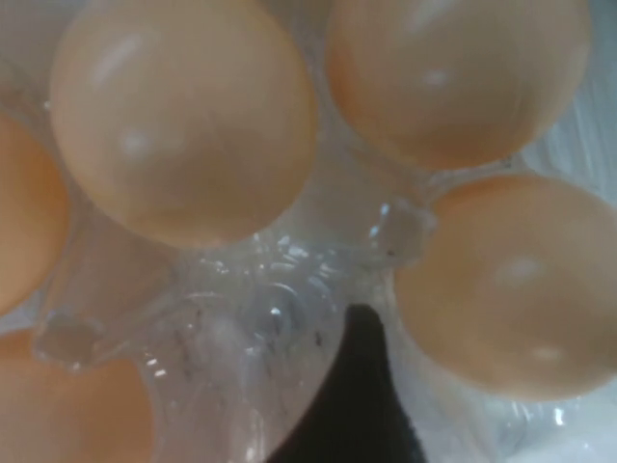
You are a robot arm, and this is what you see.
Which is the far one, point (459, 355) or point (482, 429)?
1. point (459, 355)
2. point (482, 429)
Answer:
2
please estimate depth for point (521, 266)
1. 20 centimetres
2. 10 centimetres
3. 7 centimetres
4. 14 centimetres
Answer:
2
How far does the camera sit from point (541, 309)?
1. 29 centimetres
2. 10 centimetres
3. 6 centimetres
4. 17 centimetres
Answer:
2
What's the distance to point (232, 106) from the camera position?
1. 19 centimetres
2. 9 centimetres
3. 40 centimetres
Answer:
2
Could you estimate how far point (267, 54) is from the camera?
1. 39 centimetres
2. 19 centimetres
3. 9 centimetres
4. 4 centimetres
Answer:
3
